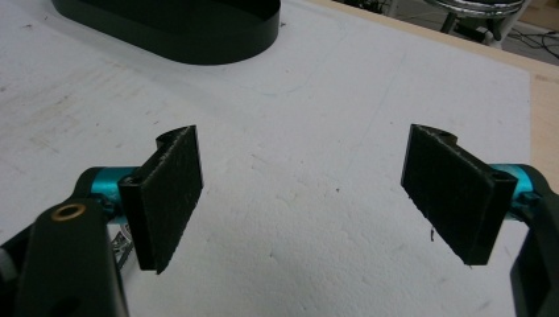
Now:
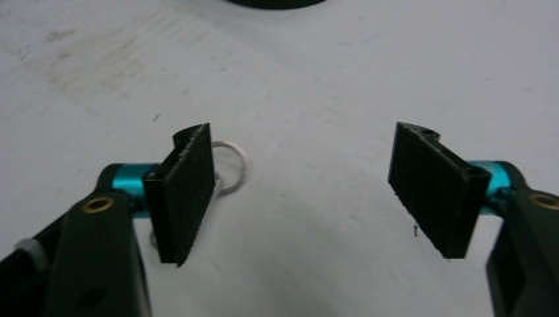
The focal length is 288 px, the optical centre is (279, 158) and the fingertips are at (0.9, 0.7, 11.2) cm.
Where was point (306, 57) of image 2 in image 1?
[236, 108]
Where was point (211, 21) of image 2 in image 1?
[148, 77]
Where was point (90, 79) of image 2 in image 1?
[18, 137]
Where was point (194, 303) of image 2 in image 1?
out of view
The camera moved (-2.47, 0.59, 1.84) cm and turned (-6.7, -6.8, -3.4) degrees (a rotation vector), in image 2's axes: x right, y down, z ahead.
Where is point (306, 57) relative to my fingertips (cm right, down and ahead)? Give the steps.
In image 1: (236, 108)
Lens distortion: small
With the camera's turn undone = (236, 108) rotated by (6.7, 6.8, 3.4) degrees = (274, 72)
Disparity in x = 274 − 306 = -32 px
Pixels from centre = 274 − 279 = -5 px
Depth = (focal length × move right − pixels from centre × move ahead) / disparity = (288 × (-2.47) − (-5) × 1.84) / (-32) = (-711.36 − (-9.2)) / (-32) = -702.16 / (-32) = 21.9 cm
Right of the camera = (x − centre x) × depth / focal length = (306 − 279) × 21.9 / 288 = 2.1 cm
Down from the camera = (y − centre y) × depth / focal length = (57 − 158) × 21.9 / 288 = -7.7 cm
Offset = (right, down, depth) − fingertips = (2.1, -7.7, 21.9) − (0.9, 0.7, 11.2) = (1.2, -8.4, 10.7) cm
Between the fingers? no
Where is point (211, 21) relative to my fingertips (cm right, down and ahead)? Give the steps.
In image 1: (148, 77)
Lens distortion: small
With the camera's turn undone = (148, 77) rotated by (6.7, 6.8, 3.4) degrees = (189, 37)
Disparity in x = 189 − 211 = -22 px
Pixels from centre = 189 − 279 = -90 px
Depth = (focal length × move right − pixels from centre × move ahead) / disparity = (288 × (-2.47) − (-90) × 1.84) / (-22) = (-711.36 − (-165.6)) / (-22) = -545.76 / (-22) = 24.8 cm
Right of the camera = (x − centre x) × depth / focal length = (211 − 279) × 24.8 / 288 = -5.9 cm
Down from the camera = (y − centre y) × depth / focal length = (21 − 158) × 24.8 / 288 = -11.8 cm
Offset = (right, down, depth) − fingertips = (-5.9, -11.8, 24.8) − (0.9, 0.7, 11.2) = (-6.8, -12.5, 13.6) cm
Between the fingers? no
